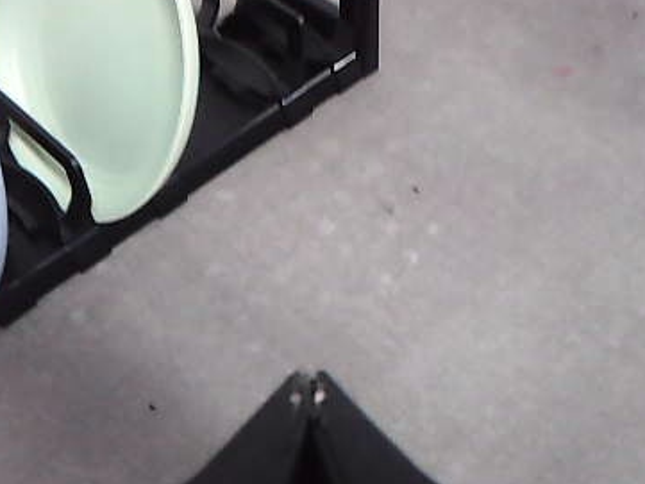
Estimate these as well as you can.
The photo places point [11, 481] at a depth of 419 mm.
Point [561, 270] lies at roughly 482 mm from the camera.
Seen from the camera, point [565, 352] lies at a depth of 449 mm.
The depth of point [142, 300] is 485 mm.
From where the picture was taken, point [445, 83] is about 587 mm away.
